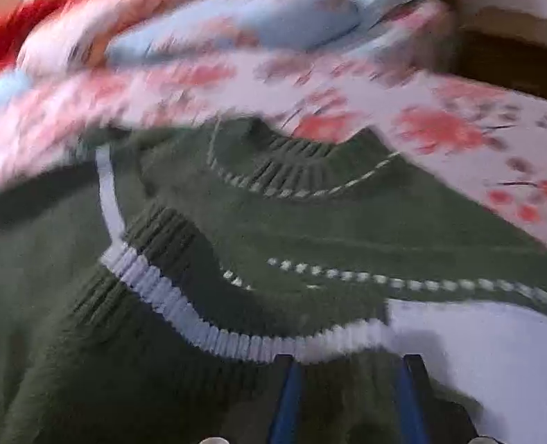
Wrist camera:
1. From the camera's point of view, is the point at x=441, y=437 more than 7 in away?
Nope
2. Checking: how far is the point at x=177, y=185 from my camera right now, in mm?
294 mm.
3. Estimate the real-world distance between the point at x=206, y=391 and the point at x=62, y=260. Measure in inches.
~5.7 in
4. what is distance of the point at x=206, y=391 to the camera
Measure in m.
0.149 m.
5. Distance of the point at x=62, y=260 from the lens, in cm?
Around 24.1 cm.
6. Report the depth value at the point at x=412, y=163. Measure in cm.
Around 26.0 cm.
